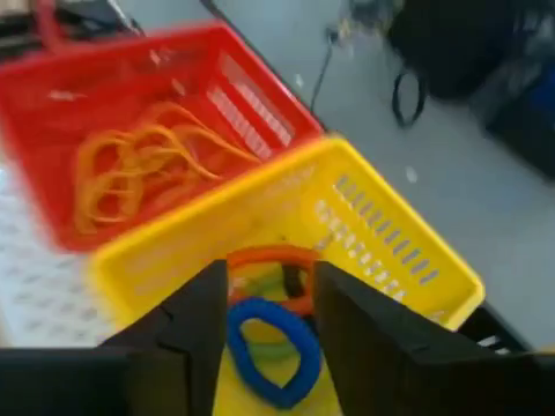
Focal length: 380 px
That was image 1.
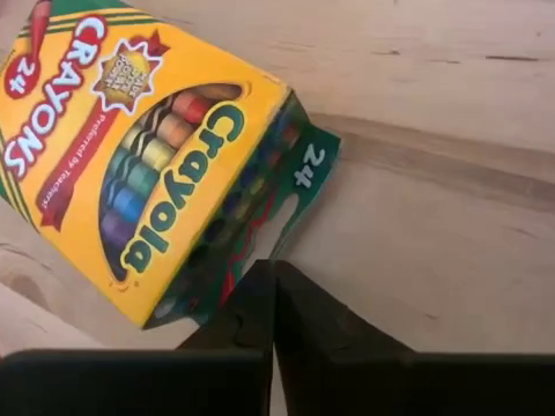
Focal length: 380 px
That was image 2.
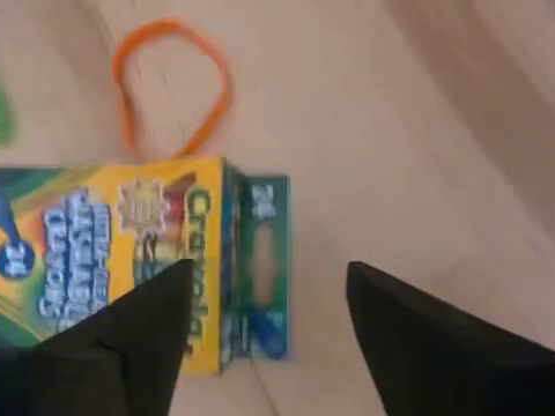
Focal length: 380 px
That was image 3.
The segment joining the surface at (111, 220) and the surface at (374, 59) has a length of 0.12 metres.
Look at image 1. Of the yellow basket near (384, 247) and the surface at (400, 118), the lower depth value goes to the yellow basket near (384, 247).
